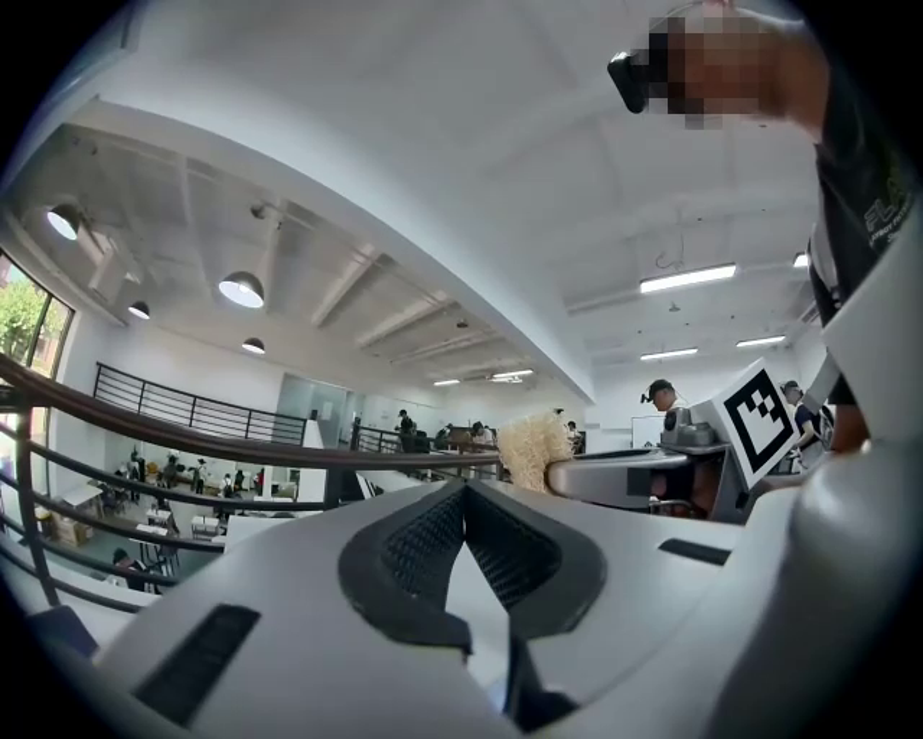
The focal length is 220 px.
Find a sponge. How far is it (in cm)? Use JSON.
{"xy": [537, 451], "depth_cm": 16.9}
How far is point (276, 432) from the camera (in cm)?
460.9
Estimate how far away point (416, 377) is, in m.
6.852
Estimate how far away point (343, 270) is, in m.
3.603
